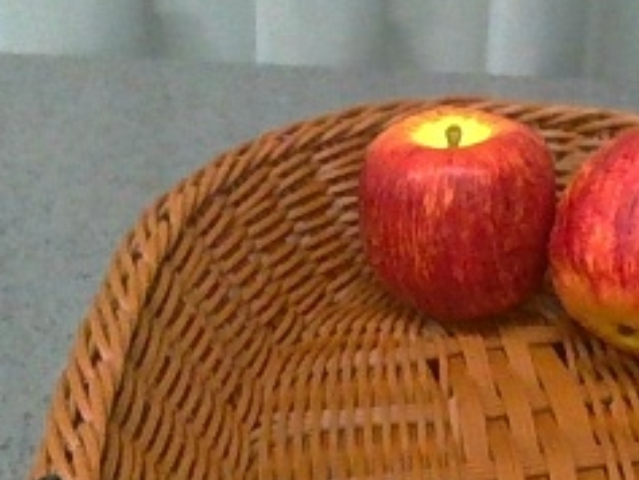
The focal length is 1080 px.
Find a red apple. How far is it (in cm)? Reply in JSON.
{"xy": [457, 182], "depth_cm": 33.9}
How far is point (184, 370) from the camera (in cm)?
30.6
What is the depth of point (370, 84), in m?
0.632
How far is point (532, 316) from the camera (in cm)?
38.0
